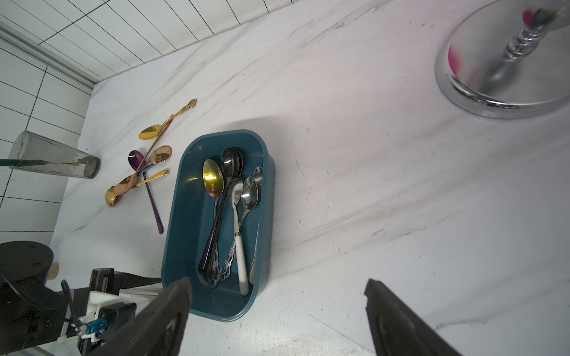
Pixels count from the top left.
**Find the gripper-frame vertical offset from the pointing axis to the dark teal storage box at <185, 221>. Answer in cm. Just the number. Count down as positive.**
12.5

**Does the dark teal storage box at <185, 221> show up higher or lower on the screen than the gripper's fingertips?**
higher

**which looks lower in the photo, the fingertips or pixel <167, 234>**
the fingertips

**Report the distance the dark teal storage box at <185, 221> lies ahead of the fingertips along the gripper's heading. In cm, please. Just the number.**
20.8

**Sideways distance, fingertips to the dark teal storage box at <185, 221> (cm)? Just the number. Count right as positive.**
-15.6

